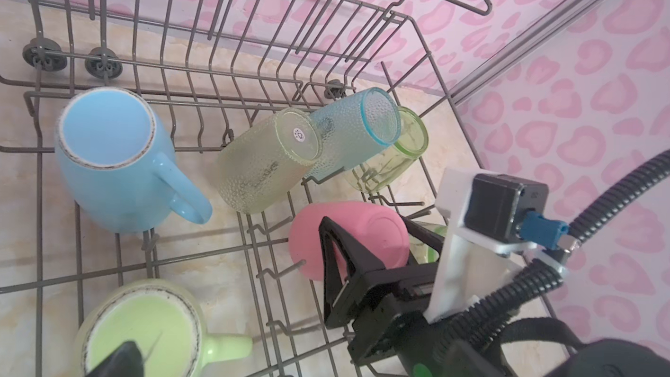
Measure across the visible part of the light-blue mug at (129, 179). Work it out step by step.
Physical size: about 10.9 cm
Edges: (78, 95), (157, 225)
Size in pixels = sqrt((157 - 78)^2 + (225 - 95)^2) = 152 px
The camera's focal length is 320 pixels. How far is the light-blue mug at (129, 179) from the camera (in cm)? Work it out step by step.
Depth = focal length * physical size / size in pixels = 320 * 10.9 / 152 = 22.9 cm
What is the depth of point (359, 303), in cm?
20.8
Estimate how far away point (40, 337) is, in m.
0.252
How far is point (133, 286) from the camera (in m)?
0.178
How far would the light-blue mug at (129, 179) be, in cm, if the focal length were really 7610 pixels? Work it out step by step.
Depth = focal length * physical size / size in pixels = 7610 * 10.9 / 152 = 545.7 cm
